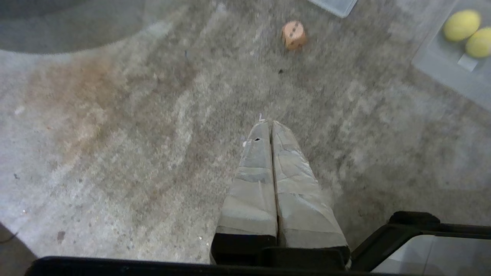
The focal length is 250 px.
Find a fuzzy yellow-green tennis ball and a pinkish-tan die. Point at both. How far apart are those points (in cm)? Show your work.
Fuzzy yellow-green tennis ball: pixel (478, 46), depth ≈ 59.0 cm
Pinkish-tan die: pixel (294, 36), depth ≈ 60.0 cm
Gap in the image plane ≈ 44.1 cm
Depth gap = 60.0 - 59.0 = 1.0 cm
Total distance = √(gap in the image plane² + depth gap²) = √(44.1² + 1.0²) = 44.1 cm
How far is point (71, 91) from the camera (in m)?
0.65
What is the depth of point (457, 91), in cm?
62.3
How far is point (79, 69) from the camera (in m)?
0.66
